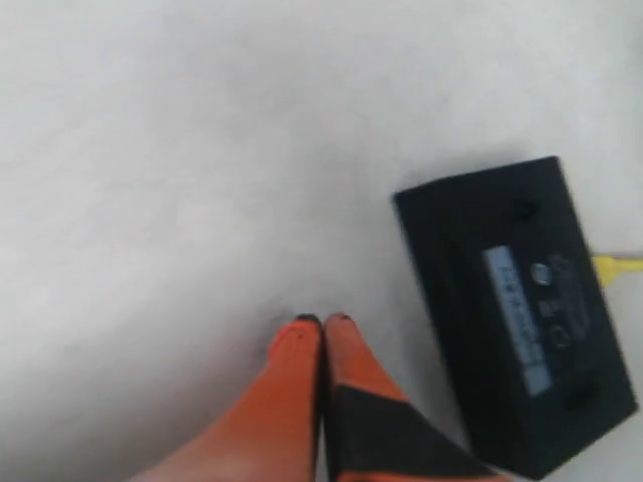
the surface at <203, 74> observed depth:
122 millimetres
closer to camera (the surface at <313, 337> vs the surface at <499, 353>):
the surface at <313, 337>
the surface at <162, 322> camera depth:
108 millimetres
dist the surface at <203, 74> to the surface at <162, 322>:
60 millimetres
